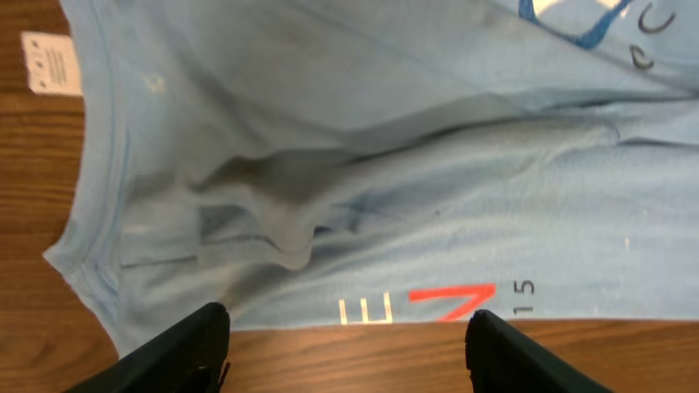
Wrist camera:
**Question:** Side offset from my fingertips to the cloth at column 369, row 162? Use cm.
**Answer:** Close to 1.0 centimeters to the right.

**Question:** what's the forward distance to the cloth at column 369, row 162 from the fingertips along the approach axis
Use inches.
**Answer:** 3.9 inches more.

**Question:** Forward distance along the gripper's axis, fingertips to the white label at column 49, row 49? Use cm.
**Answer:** Roughly 10.4 centimeters.

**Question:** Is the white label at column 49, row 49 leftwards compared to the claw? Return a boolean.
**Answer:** True

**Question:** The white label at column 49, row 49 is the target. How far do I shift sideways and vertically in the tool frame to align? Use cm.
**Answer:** You'd move 13.8 centimeters to the left and 6.2 centimeters up.

